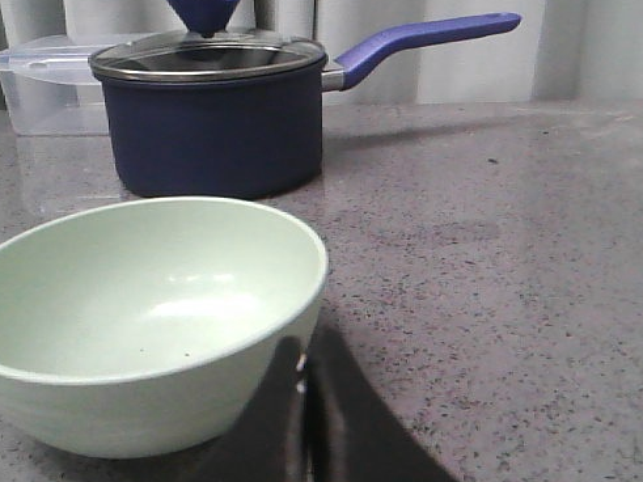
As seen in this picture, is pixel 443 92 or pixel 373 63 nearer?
pixel 373 63

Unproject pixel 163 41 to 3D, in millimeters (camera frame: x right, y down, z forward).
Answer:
(-117, -147, 468)

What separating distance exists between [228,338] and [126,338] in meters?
0.045

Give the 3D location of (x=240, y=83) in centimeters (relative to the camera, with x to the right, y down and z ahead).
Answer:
(-5.1, -10.0, 40.1)

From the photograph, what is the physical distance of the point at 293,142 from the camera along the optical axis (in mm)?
443

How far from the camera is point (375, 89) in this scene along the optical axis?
0.685 metres

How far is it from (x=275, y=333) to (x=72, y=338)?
12.1cm

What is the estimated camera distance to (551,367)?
10.63 inches

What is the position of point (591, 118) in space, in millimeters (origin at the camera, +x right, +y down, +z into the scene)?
(252, -115, 609)

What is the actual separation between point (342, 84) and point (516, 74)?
0.253 meters

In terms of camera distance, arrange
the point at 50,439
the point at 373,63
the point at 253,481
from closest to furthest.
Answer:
the point at 253,481, the point at 50,439, the point at 373,63

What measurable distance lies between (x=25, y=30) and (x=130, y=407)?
0.630 meters

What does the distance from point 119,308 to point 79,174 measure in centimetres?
24.3

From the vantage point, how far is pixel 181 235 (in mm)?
302

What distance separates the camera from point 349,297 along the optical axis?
32.3 centimetres

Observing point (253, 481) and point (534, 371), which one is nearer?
point (253, 481)

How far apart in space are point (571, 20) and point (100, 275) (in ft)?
1.825

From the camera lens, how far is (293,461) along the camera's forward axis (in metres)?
0.076

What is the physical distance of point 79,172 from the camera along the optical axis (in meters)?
0.507

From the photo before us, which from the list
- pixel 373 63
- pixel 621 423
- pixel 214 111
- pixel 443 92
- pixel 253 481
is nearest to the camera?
pixel 253 481

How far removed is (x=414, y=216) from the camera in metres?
0.410

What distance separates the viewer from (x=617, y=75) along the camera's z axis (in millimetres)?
675

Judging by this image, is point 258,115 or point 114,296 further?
point 258,115
